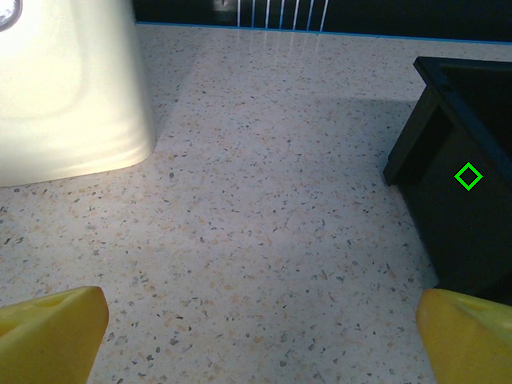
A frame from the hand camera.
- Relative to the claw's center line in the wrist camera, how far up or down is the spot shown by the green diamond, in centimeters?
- A correction of 1.0 cm up.
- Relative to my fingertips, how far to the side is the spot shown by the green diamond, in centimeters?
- Looks like 10.2 cm right.
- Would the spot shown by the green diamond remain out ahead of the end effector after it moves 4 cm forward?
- yep
